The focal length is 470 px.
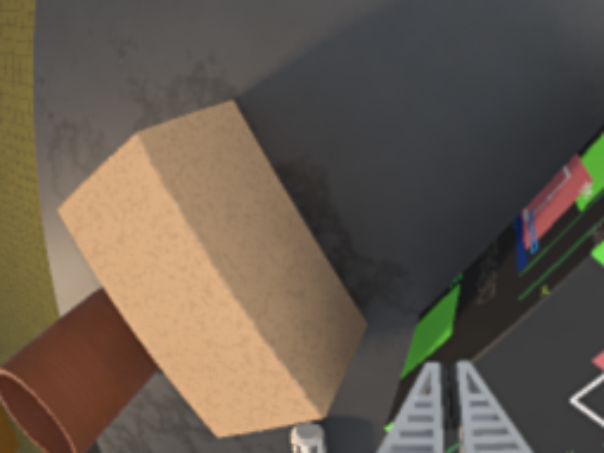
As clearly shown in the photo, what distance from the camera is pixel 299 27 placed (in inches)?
8.13

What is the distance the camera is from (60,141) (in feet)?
0.976

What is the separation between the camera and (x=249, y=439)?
13.50 inches

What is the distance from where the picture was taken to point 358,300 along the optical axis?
25.1 cm

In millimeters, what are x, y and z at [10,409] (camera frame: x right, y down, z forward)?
(-213, 125, 279)

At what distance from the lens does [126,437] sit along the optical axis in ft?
1.395

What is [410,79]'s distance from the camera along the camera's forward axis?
196mm

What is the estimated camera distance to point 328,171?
229 millimetres

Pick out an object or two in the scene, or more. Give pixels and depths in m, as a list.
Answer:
- box [216,273]: 0.181 m
- mug [74,378]: 0.264 m

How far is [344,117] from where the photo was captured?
21.5cm

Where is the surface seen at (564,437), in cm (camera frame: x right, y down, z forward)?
(9.2, 7.8, 14.1)
